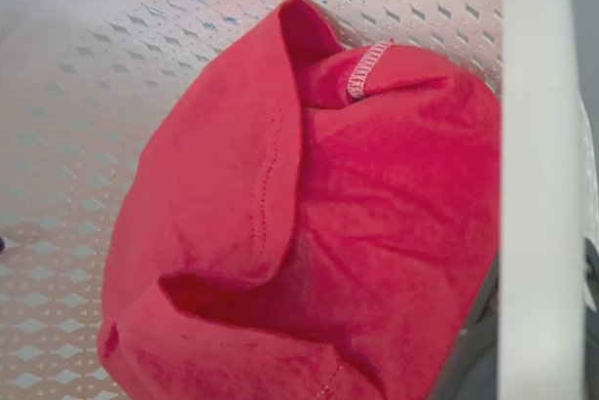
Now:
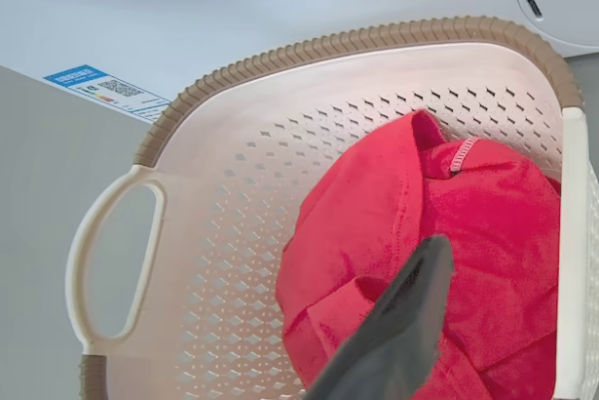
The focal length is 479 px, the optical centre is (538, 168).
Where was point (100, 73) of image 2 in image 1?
out of view
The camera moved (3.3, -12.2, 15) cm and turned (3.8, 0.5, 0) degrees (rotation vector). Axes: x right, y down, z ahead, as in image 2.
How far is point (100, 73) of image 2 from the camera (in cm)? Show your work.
Same point in image 1: out of view, so can't triangulate
Depth ≈ 39.9 cm
